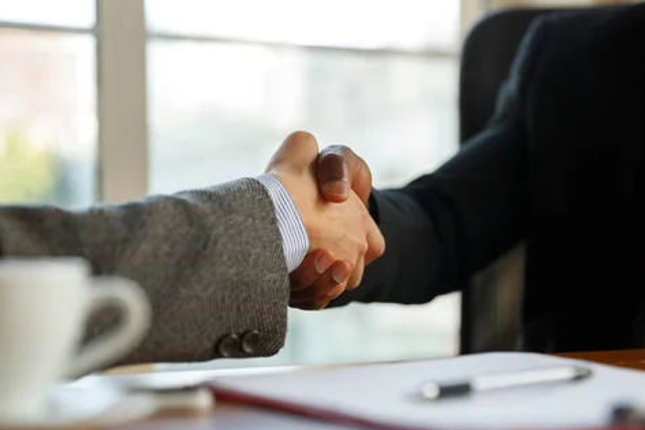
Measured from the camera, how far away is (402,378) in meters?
0.58

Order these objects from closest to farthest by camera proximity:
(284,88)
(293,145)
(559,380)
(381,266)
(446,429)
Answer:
1. (446,429)
2. (559,380)
3. (293,145)
4. (381,266)
5. (284,88)

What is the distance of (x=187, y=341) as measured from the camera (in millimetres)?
651

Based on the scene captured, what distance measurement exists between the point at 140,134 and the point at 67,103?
0.14 m

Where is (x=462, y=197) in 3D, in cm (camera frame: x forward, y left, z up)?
(139, -18, 2)

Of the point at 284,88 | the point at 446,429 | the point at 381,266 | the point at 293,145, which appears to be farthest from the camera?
the point at 284,88

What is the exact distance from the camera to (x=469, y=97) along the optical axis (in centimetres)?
150

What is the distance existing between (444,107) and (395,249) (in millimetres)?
1115

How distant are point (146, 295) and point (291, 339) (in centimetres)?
156

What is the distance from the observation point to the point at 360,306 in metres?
2.23

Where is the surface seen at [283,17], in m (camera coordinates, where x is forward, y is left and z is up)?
(2.10, 0.08, 0.39)

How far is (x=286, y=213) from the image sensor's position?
0.89 m

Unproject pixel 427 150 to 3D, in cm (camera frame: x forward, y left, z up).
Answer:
(230, -23, 14)

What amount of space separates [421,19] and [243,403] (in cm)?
181

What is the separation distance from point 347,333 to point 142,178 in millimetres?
574

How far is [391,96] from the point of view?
88.4 inches

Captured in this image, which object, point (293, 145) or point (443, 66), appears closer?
point (293, 145)

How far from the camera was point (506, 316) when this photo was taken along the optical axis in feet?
4.57

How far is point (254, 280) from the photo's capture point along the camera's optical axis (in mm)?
670

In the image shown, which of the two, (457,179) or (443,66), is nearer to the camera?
(457,179)

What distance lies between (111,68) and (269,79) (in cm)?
34

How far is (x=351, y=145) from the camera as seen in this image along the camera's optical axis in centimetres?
220

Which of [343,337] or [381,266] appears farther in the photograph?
[343,337]
